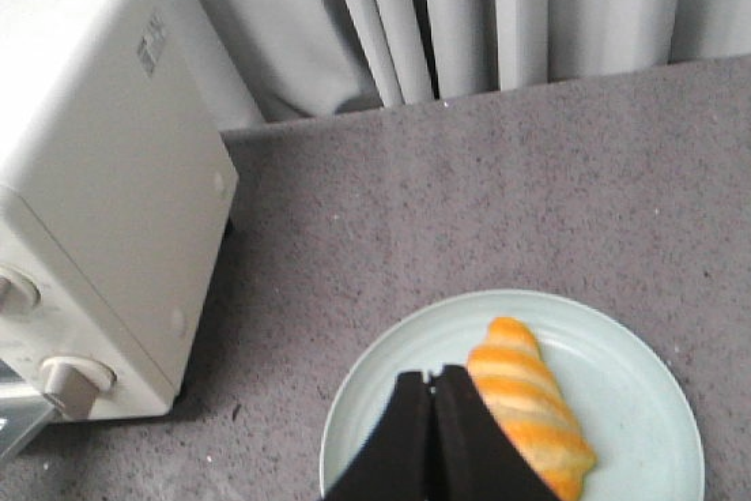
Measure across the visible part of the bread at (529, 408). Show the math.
Real size ≈ 10.6 cm
Opposite edges: (488, 330), (578, 499)
Size in the image = √((578 - 488)² + (499 - 330)²) = 191 px
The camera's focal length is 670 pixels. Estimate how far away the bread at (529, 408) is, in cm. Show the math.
Distance from the camera = focal length × real size / size in the image = 670 × 10.6 / 191 = 37.2 cm
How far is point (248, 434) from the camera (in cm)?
40.2
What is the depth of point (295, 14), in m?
0.57
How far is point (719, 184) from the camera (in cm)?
49.7
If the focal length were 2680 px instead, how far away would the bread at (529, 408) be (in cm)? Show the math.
Distance from the camera = focal length × real size / size in the image = 2680 × 10.6 / 191 = 148.7 cm
